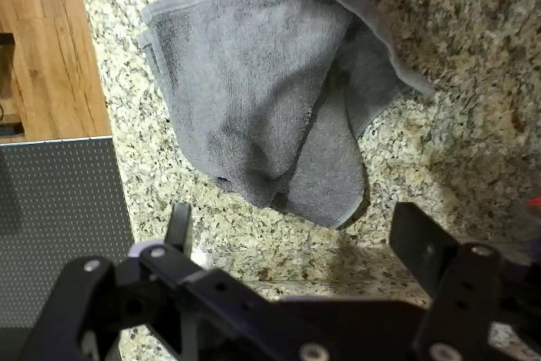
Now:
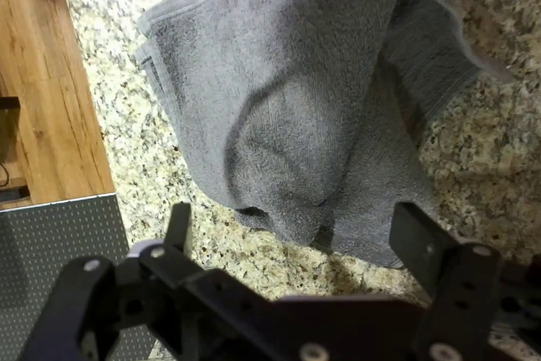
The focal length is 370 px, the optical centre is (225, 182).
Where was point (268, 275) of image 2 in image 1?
[236, 227]
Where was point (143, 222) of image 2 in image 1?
[137, 177]
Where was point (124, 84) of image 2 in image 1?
[126, 63]
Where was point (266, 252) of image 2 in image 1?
[235, 208]
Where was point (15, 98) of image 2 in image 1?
[10, 35]
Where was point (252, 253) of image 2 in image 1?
[224, 209]
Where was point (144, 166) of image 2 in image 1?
[140, 133]
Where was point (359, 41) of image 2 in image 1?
[314, 61]
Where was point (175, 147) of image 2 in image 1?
[167, 119]
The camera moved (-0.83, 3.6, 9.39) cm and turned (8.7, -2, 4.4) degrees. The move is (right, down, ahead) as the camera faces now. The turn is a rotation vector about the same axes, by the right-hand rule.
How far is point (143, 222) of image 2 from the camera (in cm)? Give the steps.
In image 1: (137, 177)
Lens distortion: small
Corrected for the turn = (137, 177) rotated by (-8.7, 2, -4.4) degrees = (152, 240)
Shift in y = 240 - 222 = 18 px
Pixels from centre = 240 - 182 = 58 px
Depth = (focal length × move down - pixels from centre × move ahead) / shift = (370 × 3.6 - 58 × 9.39) / 18 = (1332 - 544.62) / 18 = 787.38 / 18 = 43.7 cm
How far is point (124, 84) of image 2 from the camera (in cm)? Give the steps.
In image 1: (126, 63)
Lens distortion: small
Corrected for the turn = (126, 63) rotated by (-8.7, 2, -4.4) degrees = (137, 130)
Shift in y = 130 - 84 = 46 px
Pixels from centre = 130 - 182 = -52 px
Depth = (focal length × move down - pixels from centre × move ahead) / shift = (370 × 3.6 - (-52) × 9.39) / 46 = (1332 - (-488.28)) / 46 = 1820.28 / 46 = 39.6 cm
